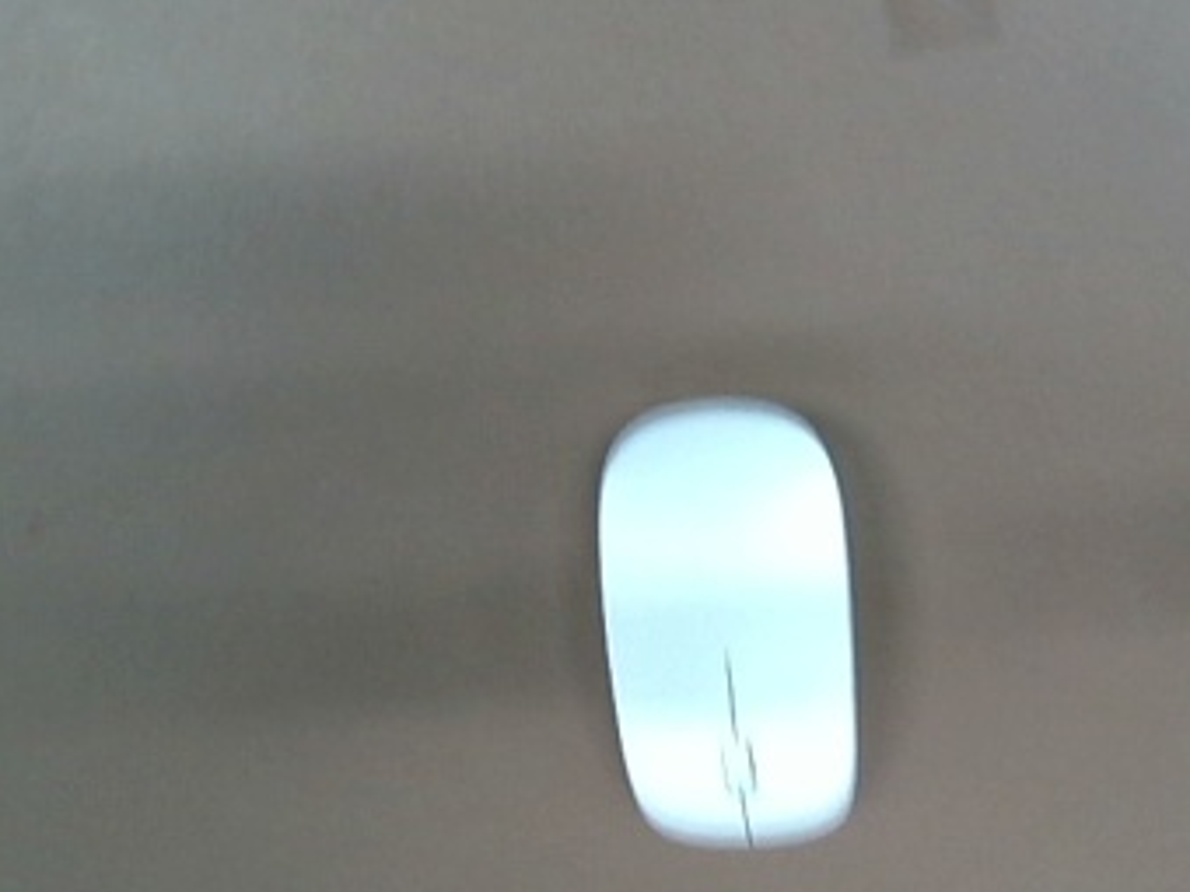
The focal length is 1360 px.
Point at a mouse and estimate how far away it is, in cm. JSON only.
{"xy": [729, 624], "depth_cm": 32.3}
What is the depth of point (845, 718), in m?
0.331
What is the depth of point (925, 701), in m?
0.344
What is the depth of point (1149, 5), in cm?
28.9
